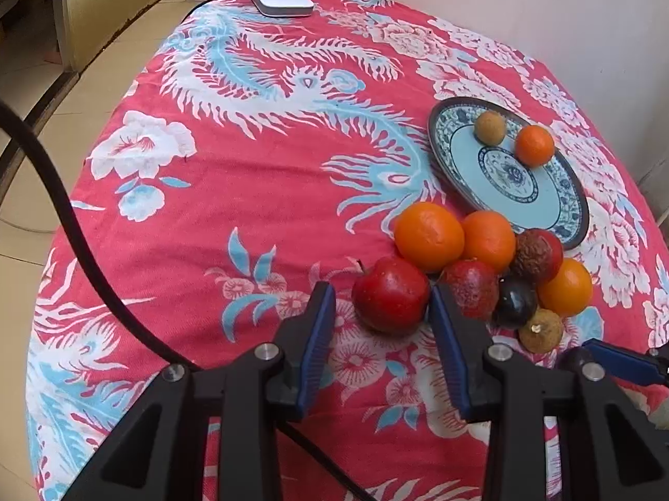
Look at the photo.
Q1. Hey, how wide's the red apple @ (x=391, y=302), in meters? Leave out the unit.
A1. 0.029

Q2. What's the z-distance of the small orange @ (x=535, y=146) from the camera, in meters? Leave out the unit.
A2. 0.225

